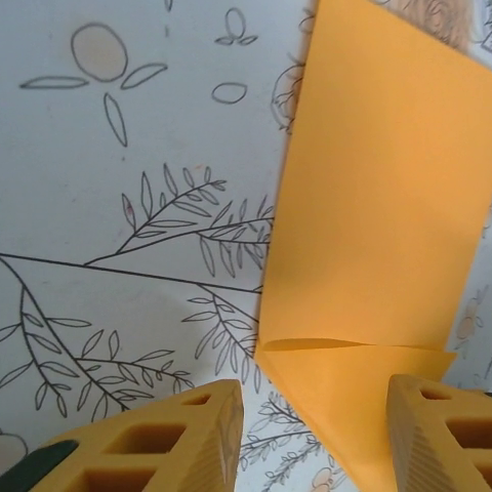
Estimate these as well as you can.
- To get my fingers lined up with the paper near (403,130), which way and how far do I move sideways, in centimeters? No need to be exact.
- The left/right gap between the gripper fingers and the paper near (403,130) measures 3 centimeters right.
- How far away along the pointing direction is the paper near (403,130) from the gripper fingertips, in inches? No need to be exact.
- For the fingertips to be even with the paper near (403,130), the arm must advance 2 inches.
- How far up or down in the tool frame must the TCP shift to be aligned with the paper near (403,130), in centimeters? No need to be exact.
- The gripper's vertical error to the paper near (403,130), expressed in its own frame, is 5 centimeters up.
